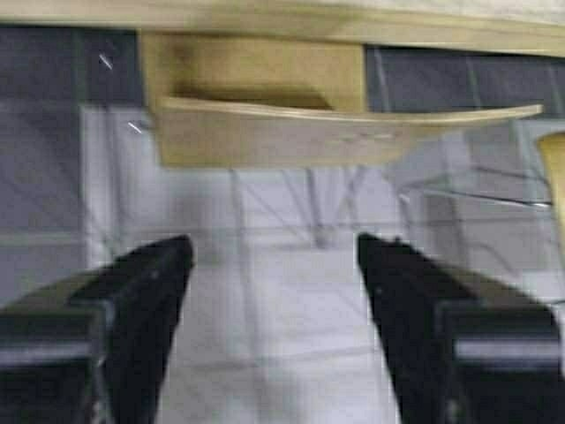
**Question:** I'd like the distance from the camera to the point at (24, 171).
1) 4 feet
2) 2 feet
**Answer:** 1) 4 feet

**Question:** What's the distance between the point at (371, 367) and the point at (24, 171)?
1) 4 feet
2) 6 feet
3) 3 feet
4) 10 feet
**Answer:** 3) 3 feet

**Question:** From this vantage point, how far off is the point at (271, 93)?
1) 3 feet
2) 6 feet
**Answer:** 1) 3 feet

